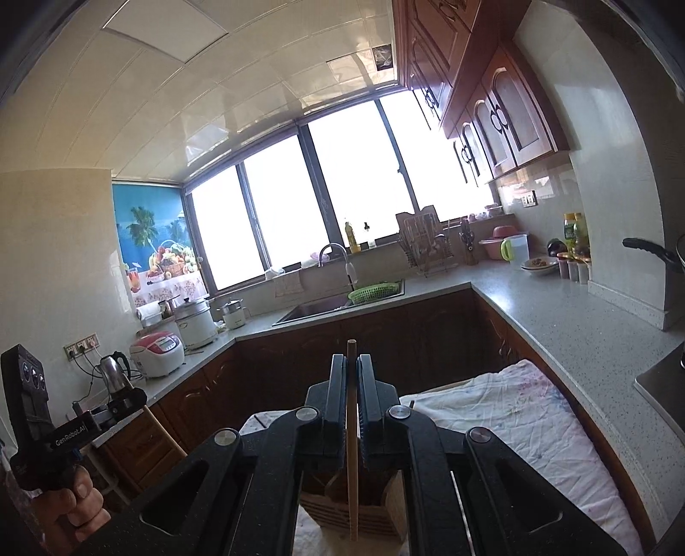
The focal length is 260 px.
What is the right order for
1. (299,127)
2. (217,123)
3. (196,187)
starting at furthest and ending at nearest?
(196,187)
(299,127)
(217,123)

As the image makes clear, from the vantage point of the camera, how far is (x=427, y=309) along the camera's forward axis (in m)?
1.275

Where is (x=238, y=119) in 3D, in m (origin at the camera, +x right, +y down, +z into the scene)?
(-0.820, -1.300, 1.534)

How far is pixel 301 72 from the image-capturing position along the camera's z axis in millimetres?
1197

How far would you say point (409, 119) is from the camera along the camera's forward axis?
1.704m

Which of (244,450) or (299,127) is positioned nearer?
(244,450)

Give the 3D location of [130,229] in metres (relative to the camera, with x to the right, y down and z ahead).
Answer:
(-1.689, -0.497, 1.490)

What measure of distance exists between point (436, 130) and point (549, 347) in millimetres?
1540

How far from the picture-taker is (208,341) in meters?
1.549

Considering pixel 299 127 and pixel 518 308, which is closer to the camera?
pixel 518 308

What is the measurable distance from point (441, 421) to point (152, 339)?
1.363 meters

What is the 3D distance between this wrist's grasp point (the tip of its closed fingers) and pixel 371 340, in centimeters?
126.5

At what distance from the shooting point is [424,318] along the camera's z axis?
4.224 feet

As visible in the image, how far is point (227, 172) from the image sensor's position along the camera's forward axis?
2.092 metres

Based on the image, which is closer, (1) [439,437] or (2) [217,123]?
(1) [439,437]

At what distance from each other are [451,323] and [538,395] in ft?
2.843

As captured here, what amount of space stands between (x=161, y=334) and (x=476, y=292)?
64.30 inches

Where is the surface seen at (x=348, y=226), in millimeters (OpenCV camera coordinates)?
(2, -469, 1803)

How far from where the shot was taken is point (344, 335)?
1.396 metres

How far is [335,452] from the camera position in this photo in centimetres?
6.6

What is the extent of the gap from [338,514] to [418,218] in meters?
1.529

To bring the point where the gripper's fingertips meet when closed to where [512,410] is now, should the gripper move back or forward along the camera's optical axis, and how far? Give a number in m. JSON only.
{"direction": "forward", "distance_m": 0.279}

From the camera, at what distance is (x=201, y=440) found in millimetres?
1047

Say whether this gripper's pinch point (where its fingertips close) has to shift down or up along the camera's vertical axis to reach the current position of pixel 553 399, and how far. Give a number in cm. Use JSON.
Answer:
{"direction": "down", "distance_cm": 17.4}

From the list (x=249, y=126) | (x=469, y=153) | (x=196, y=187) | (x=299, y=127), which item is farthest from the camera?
(x=196, y=187)

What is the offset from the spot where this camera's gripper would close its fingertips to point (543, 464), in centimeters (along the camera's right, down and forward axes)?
(30.3, 22.9, 12.8)

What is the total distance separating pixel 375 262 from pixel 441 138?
3.490ft
